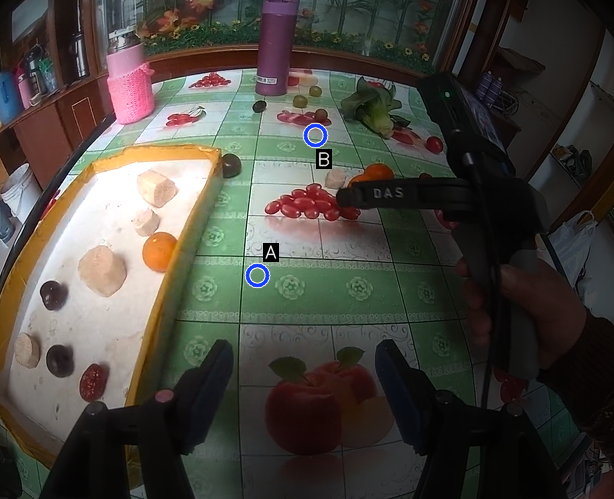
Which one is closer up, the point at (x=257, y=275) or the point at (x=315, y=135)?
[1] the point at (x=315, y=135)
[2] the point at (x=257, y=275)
[2]
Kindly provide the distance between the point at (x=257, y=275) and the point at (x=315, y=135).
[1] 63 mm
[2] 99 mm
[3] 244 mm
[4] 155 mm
[3]
